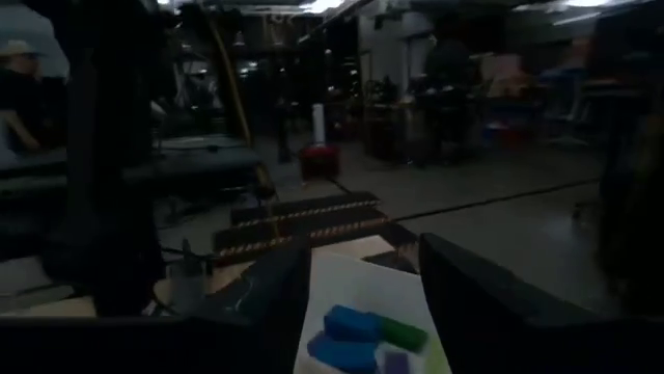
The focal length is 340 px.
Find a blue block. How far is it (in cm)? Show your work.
Pixel: (351, 325)
Opposite edges: (323, 321), (378, 326)
Span in pixels = √((378 − 323)² + (326 − 321)²) = 55 px
Real span ≈ 6.4 cm
Distance = focal length × real span ÷ span in pixels = 340 × 6.4 ÷ 55 = 39.6 cm
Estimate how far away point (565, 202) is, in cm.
300.0
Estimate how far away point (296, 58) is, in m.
5.028
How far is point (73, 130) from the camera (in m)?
0.359
